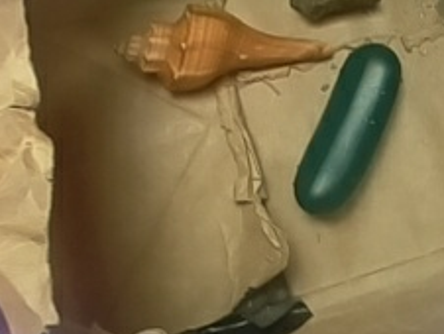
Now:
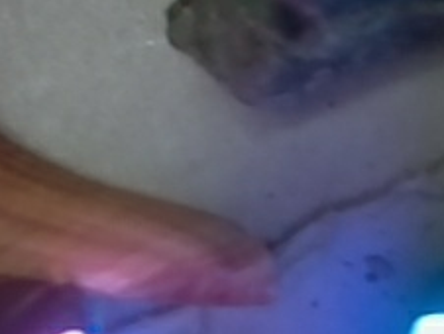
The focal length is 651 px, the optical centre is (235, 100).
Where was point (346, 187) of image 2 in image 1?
[328, 44]
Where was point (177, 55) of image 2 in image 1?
[291, 9]
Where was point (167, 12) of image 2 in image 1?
out of view
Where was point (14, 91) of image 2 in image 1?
[251, 12]
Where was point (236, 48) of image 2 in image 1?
[306, 2]
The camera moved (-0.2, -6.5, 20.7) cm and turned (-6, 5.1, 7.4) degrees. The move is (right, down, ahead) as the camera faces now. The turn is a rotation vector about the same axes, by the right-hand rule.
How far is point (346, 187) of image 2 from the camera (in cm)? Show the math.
Same point in image 1: (328, 44)
Lens distortion: small
Without the rotation = (328, 44) rotated by (6, -5.1, -7.4) degrees = (258, -33)
Parallax in y = -33 − 187 = -220 px
Pixels from centre = -33 − 100 = -133 px
Depth = (focal length × move down − pixels from centre × move ahead) ÷ parallax = (651 × (-6.5) − (-133) × 20.7) ÷ (-220) = (-4231.5 − (-2753.1)) ÷ (-220) = -1478.4 ÷ (-220) = 6.7 cm
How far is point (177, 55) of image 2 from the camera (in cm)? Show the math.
Same point in image 1: (291, 9)
Lens distortion: small
Without the rotation = (291, 9) rotated by (6, -5.1, -7.4) degrees = (217, -64)
Parallax in y = -64 − 55 = -119 px
Pixels from centre = -64 − 100 = -164 px
Depth = (focal length × move down − pixels from centre × move ahead) ÷ parallax = (651 × (-6.5) − (-164) × 20.7) ÷ (-119) = (-4231.5 − (-3394.8)) ÷ (-119) = -836.7 ÷ (-119) = 7.0 cm
